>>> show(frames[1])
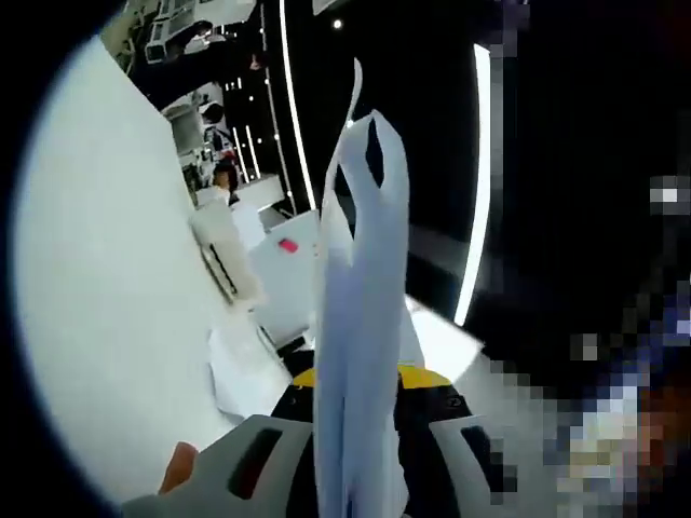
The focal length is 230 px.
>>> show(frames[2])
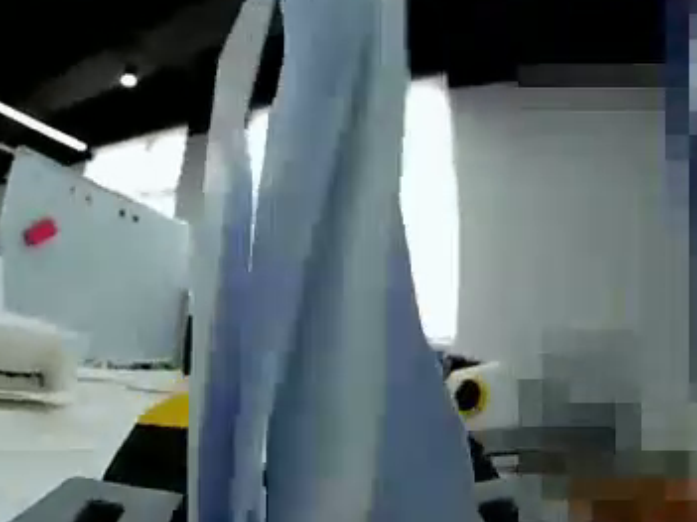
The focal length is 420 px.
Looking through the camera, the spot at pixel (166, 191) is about 3.52m away.
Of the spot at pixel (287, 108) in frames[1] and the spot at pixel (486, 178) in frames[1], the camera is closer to the spot at pixel (486, 178) in frames[1].
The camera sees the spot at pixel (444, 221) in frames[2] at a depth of 2.52m.
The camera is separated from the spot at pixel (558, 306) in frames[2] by 2.14m.
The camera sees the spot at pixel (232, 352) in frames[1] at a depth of 0.40m.
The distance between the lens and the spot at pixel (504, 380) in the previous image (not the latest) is 2.01m.
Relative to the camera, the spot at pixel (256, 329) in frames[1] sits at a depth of 1.09m.
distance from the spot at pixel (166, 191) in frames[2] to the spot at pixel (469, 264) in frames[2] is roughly 2.70m
